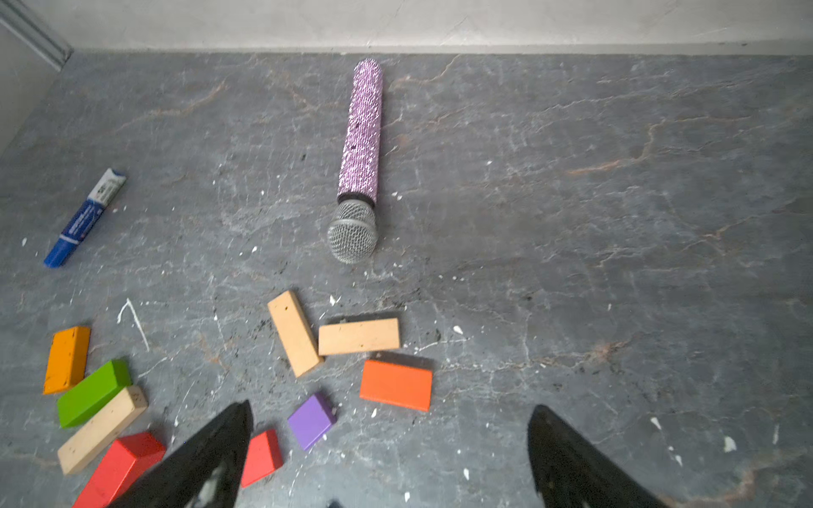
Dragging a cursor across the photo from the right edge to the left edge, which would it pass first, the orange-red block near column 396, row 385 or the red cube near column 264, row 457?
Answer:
the orange-red block
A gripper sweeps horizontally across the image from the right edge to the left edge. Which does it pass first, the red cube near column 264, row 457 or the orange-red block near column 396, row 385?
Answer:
the orange-red block
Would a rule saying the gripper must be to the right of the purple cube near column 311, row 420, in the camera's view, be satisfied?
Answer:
yes
